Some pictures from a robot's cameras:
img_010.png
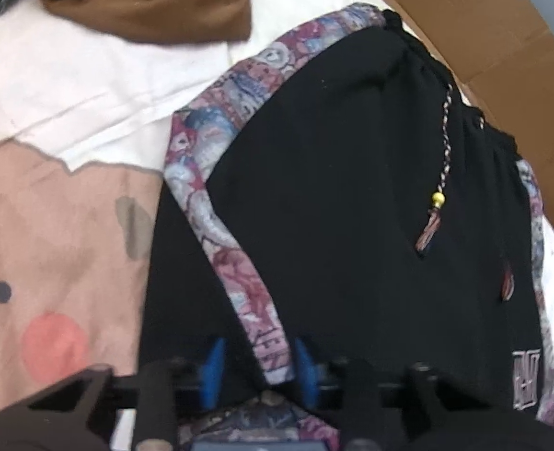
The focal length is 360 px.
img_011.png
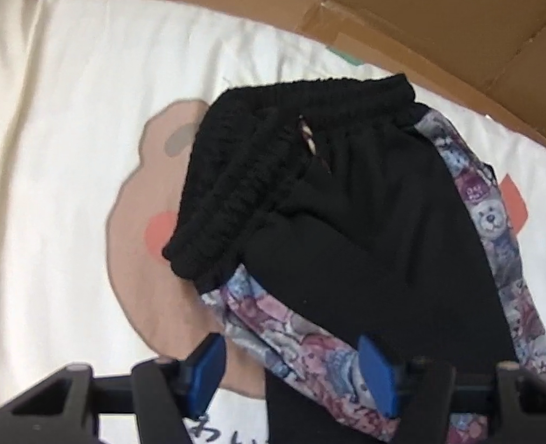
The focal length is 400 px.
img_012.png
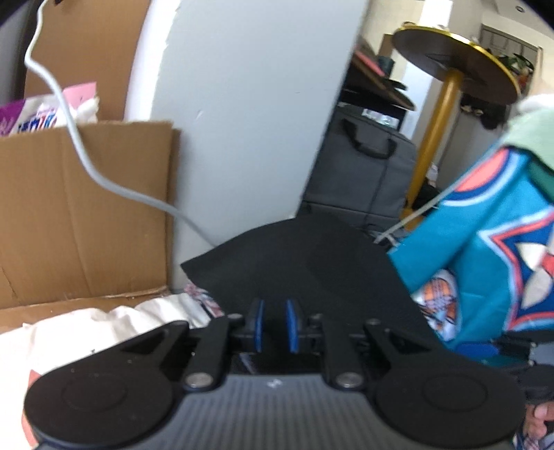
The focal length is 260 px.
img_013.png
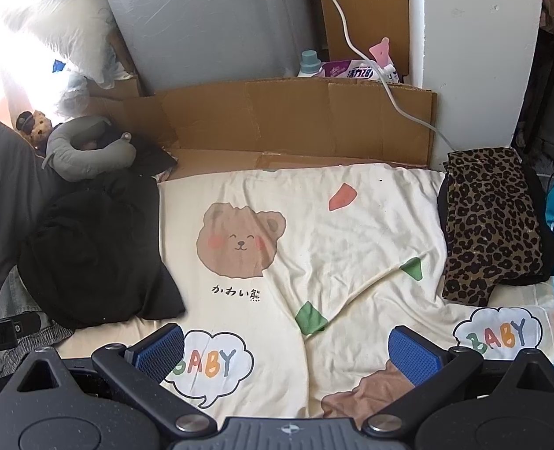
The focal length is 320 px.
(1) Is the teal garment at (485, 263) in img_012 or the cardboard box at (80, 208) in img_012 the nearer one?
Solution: the cardboard box
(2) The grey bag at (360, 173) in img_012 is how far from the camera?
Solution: 586 millimeters
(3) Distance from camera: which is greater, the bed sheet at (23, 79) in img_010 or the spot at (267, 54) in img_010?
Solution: the spot at (267, 54) in img_010
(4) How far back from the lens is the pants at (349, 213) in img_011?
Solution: 278 millimeters
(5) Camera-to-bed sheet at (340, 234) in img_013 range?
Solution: 651 millimeters
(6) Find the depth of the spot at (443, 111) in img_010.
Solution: 351 millimeters
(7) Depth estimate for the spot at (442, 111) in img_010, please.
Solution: 349 millimeters
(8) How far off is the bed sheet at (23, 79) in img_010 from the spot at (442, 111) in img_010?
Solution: 381 millimeters
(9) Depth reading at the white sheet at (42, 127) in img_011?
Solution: 280 millimeters
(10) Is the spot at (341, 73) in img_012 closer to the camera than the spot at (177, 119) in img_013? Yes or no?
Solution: yes
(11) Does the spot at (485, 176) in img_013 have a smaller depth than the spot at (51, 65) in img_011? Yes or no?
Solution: no
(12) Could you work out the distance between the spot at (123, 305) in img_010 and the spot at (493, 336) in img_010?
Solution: 367 millimeters
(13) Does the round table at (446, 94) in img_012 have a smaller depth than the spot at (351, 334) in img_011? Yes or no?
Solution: no
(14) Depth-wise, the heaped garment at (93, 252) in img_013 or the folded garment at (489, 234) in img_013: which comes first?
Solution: the folded garment
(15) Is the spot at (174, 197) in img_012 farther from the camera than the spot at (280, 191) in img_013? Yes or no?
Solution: no
